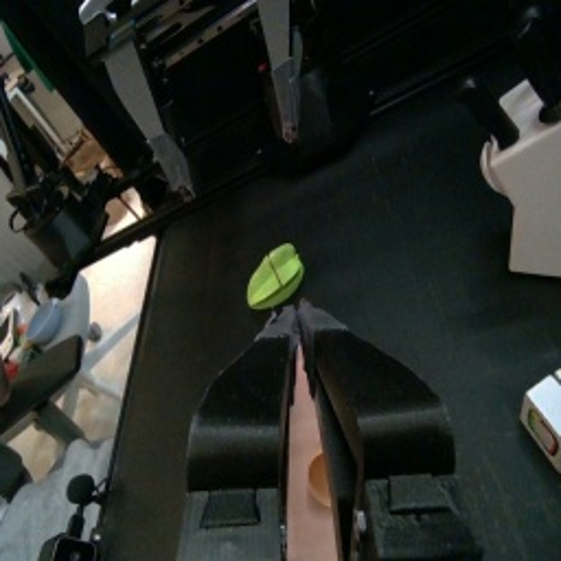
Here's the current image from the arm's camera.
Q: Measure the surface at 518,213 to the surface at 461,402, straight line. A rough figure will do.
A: About 12 cm.
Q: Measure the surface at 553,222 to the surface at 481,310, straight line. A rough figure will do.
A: About 7 cm.
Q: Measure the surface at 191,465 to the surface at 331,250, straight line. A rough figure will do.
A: About 36 cm.
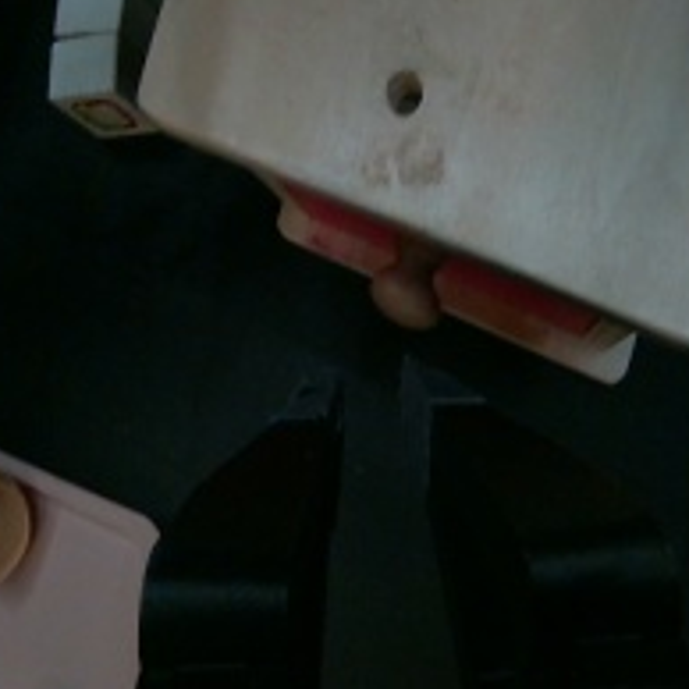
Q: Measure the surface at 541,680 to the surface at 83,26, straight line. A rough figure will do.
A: About 25 cm.
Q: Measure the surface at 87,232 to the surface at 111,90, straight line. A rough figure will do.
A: About 6 cm.
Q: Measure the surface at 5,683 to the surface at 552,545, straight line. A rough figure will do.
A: About 27 cm.
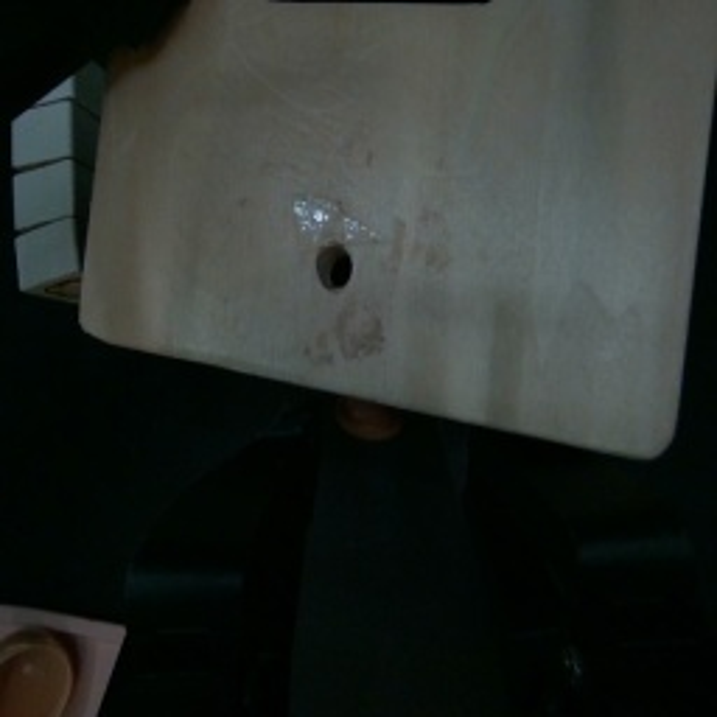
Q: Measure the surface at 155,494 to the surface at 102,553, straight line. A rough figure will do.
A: About 4 cm.
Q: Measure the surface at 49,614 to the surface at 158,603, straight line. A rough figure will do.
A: About 22 cm.
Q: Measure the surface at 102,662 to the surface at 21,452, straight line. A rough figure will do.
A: About 10 cm.
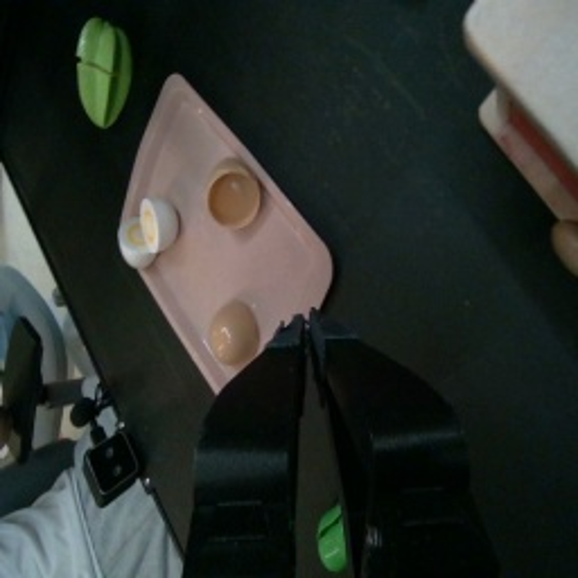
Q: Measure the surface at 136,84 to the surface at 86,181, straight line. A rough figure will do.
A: About 12 cm.
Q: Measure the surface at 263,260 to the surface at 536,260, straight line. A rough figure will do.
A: About 18 cm.
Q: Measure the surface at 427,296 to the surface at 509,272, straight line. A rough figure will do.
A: About 4 cm.
